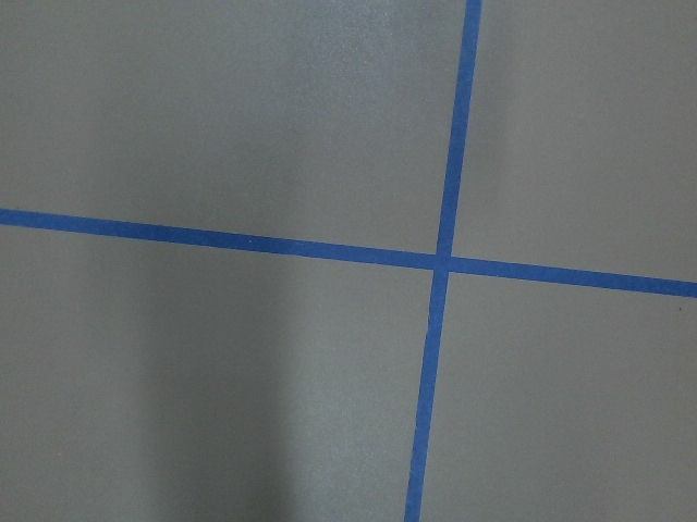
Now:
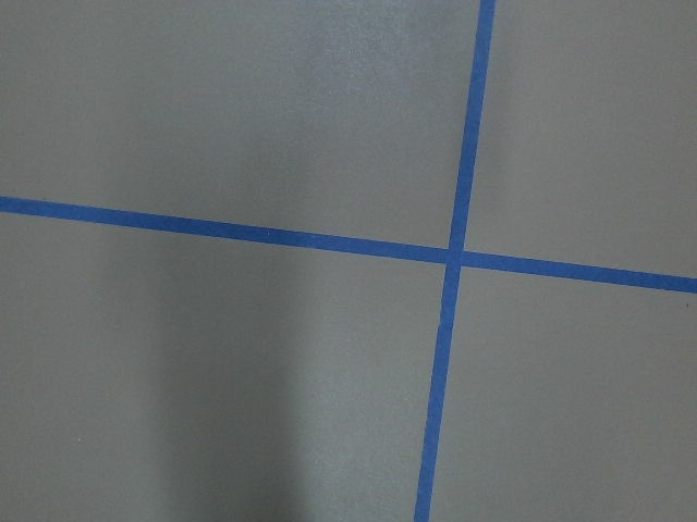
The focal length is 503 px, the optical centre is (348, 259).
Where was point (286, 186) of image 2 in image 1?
[268, 192]
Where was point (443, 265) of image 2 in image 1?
[431, 271]
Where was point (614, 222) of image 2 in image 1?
[605, 225]
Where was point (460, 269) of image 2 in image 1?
[448, 274]
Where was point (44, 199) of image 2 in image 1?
[17, 208]
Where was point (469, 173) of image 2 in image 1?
[457, 176]
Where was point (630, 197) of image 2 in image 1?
[621, 199]
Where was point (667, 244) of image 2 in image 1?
[659, 246]
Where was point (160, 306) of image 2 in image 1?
[140, 316]
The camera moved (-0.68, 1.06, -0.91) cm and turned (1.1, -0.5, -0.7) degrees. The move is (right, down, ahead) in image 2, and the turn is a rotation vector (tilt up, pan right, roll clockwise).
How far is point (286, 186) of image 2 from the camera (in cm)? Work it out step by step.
Match in image 1: (268, 192)
Lens distortion: small
Without the rotation = (268, 192) rotated by (-1.1, 0.5, 0.7) degrees = (273, 201)
Parallax in y = 201 - 186 = 15 px
Pixels from centre = 201 - 259 = -58 px
Depth = (focal length * move down - pixels from centre * move ahead) / parallax = (503 * 1.06 - (-58) * (-0.91)) / 15 = (533.18 - 52.78) / 15 = 480.4 / 15 = 32.0 cm
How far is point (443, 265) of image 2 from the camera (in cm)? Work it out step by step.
Match in image 1: (431, 271)
Lens distortion: small
Without the rotation = (431, 271) rotated by (-1.1, 0.5, 0.7) degrees = (435, 282)
Parallax in y = 282 - 265 = 17 px
Pixels from centre = 282 - 259 = 23 px
Depth = (focal length * move down - pixels from centre * move ahead) / parallax = (503 * 1.06 - 23 * (-0.91)) / 17 = (533.18 - (-20.93)) / 17 = 554.11 / 17 = 32.6 cm
